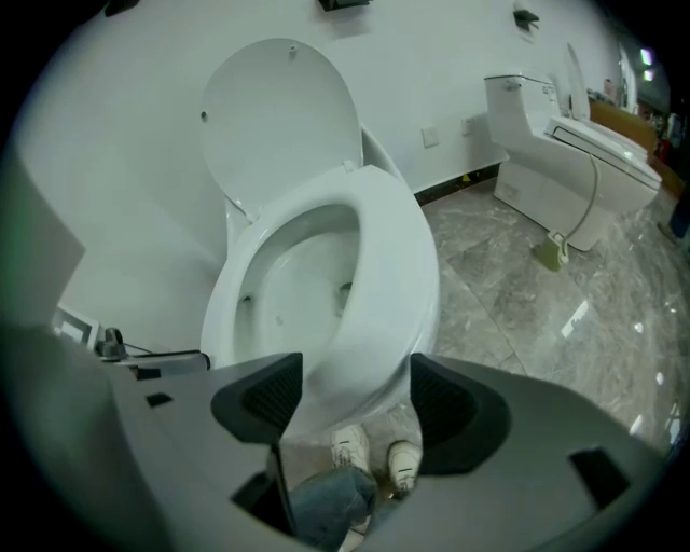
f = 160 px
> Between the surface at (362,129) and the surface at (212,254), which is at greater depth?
Farther: the surface at (212,254)
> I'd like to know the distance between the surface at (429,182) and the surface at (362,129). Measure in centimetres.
My estimate is 66.3 centimeters.
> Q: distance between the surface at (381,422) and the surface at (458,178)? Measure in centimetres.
approx 117.5 centimeters
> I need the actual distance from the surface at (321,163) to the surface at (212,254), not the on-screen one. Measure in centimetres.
Looks like 82.6 centimeters.
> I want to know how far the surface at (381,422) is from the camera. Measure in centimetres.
It's 34.8 centimeters away.
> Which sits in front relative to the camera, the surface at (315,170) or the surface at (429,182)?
Looks like the surface at (315,170).
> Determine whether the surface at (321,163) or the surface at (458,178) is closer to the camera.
That would be the surface at (321,163).
